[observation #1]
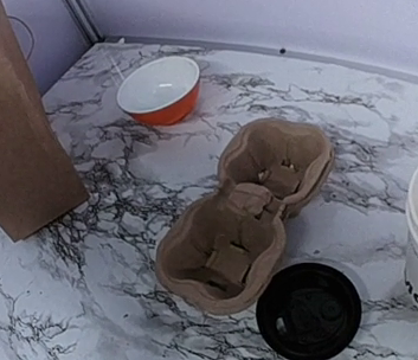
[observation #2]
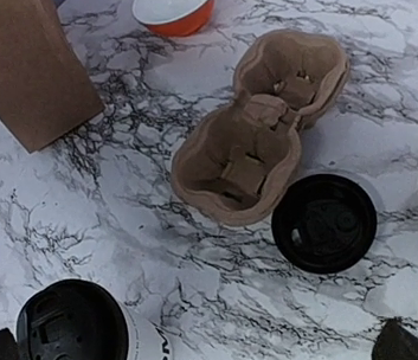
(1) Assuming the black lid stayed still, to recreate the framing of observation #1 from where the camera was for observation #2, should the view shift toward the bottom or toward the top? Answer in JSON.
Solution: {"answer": "toward the top"}
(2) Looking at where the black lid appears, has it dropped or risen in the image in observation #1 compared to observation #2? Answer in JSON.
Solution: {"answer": "dropped"}
